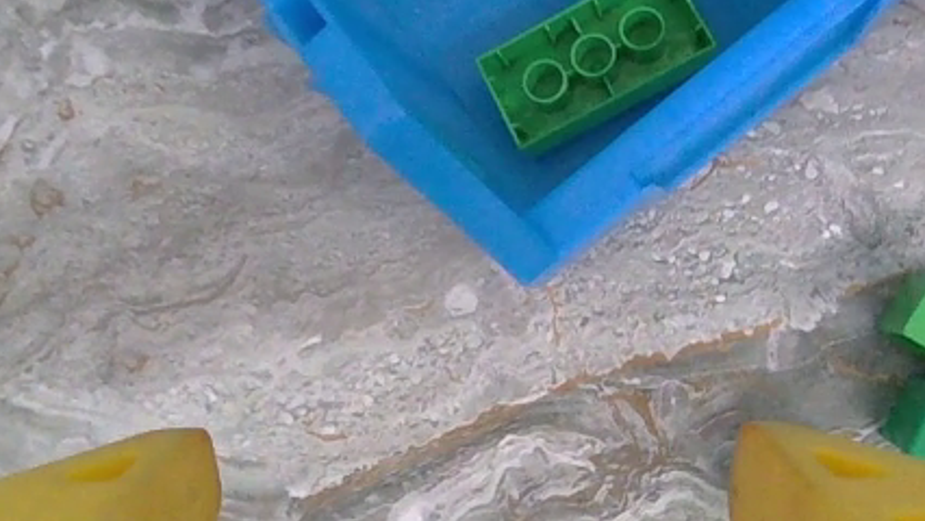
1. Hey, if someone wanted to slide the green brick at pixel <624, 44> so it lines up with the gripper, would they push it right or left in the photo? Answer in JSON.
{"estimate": "left"}
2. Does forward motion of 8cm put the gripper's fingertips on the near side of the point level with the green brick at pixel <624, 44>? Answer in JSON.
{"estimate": true}
